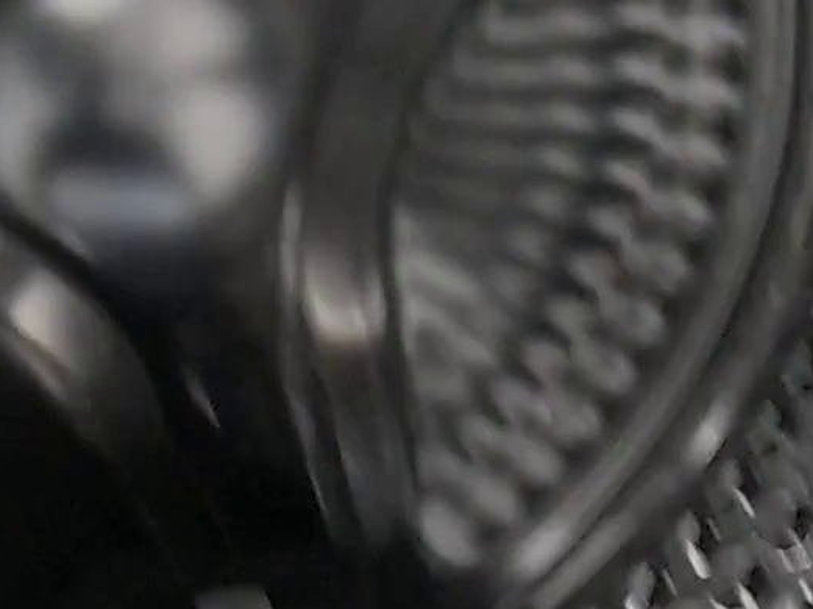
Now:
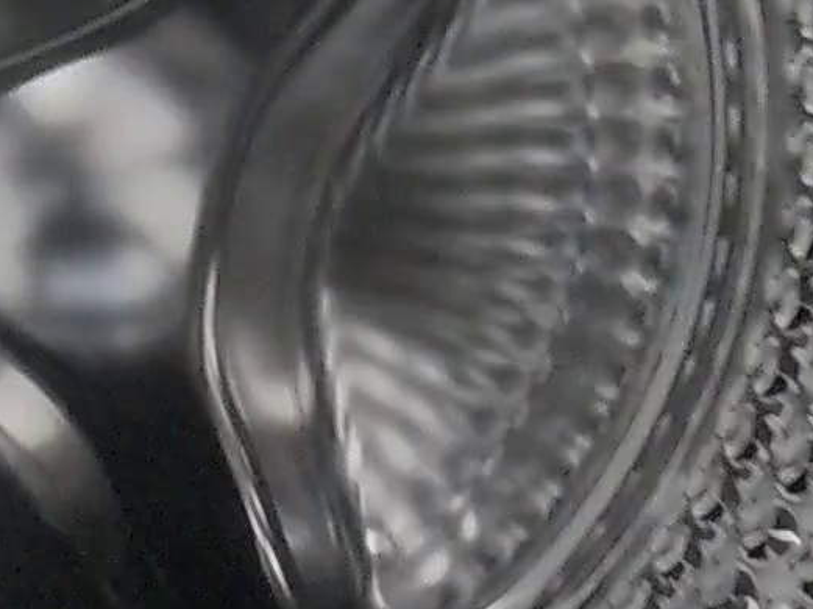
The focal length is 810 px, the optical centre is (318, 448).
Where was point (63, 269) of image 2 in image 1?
[110, 183]
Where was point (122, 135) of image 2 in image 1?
[173, 39]
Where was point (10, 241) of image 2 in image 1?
[48, 151]
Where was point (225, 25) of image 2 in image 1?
out of view
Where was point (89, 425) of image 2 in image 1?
[142, 349]
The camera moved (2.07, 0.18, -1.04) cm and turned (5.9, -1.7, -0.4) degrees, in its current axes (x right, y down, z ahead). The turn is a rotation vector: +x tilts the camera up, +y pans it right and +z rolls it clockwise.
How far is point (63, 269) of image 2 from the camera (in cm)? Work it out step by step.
Same point in image 1: (110, 183)
Lens distortion: too large to triangulate
Depth by eye ≈ 20.6 cm
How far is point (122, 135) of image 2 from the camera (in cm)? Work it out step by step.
Same point in image 1: (173, 39)
Lens distortion: too large to triangulate
Depth by eye ≈ 19.5 cm
